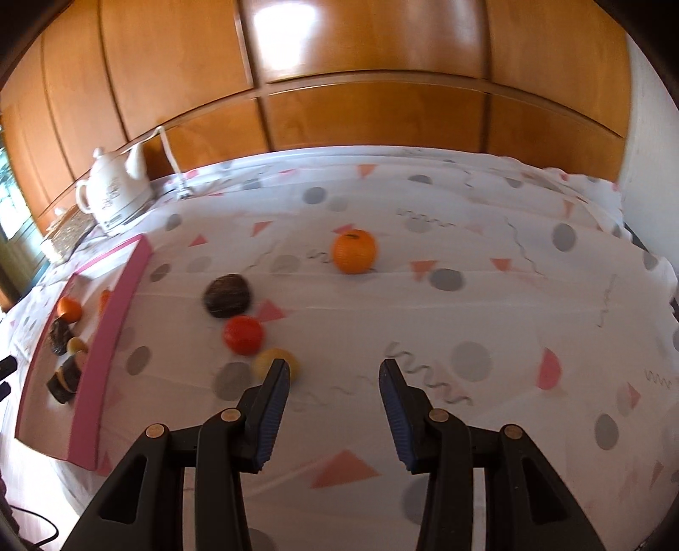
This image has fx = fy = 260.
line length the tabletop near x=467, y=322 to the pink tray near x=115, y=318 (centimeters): 32
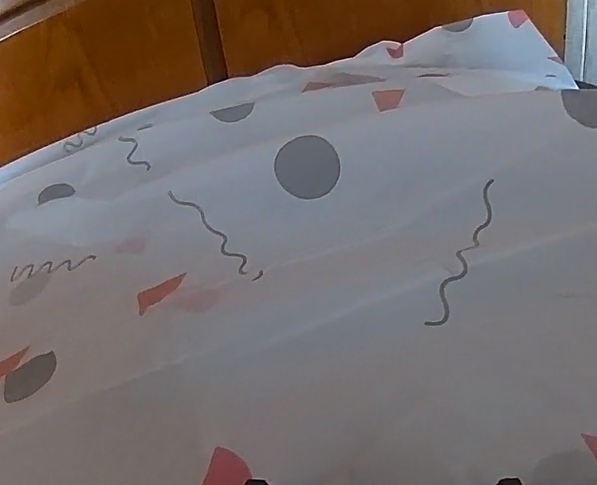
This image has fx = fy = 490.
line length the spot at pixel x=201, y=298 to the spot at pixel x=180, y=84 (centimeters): 29
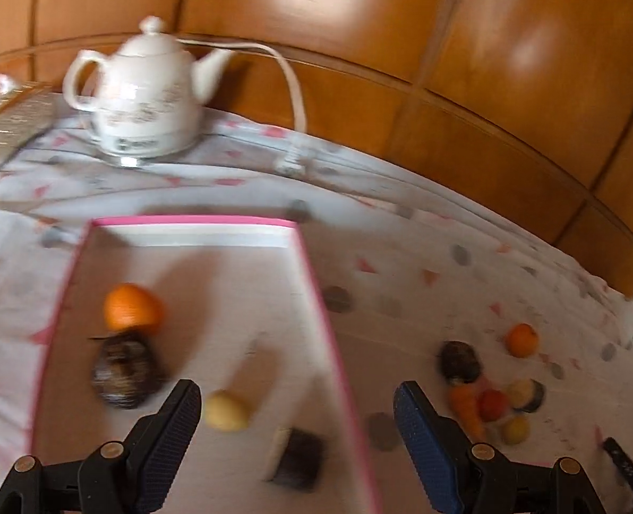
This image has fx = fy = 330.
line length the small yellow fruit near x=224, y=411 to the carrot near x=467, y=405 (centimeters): 18
